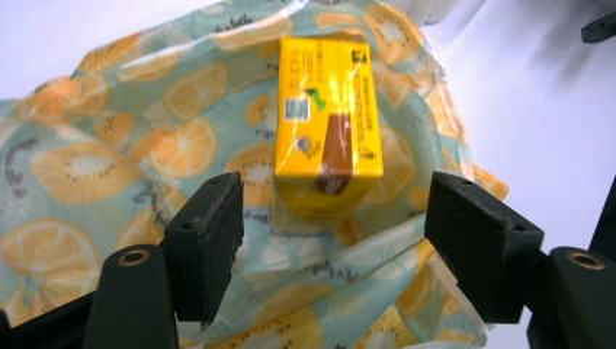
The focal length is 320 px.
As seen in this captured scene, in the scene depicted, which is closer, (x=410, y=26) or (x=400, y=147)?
(x=400, y=147)

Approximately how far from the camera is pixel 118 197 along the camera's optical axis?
15.2 cm

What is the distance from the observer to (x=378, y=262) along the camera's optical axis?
139 mm

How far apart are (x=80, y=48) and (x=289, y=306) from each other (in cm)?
25.7

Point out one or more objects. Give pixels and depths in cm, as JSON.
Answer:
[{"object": "carton", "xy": [327, 137], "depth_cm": 11.7}, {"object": "bag", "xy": [109, 159], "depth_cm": 16.6}]

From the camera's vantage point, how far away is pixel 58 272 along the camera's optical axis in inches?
5.39

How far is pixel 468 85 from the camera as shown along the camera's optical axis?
274 mm

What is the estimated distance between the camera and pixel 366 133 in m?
0.119

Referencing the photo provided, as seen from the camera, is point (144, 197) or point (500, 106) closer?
point (144, 197)

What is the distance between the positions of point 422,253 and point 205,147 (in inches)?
6.18

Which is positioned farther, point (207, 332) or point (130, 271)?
point (207, 332)

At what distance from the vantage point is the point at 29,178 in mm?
143

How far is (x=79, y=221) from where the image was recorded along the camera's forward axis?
14.4 cm

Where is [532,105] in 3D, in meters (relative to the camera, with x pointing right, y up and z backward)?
(0.195, 0.060, -0.272)

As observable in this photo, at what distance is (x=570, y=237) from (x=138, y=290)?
286mm

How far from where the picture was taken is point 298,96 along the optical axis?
0.398 ft

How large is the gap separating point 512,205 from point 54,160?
0.289 m

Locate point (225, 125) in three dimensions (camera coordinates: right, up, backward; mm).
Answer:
(-59, 35, -228)
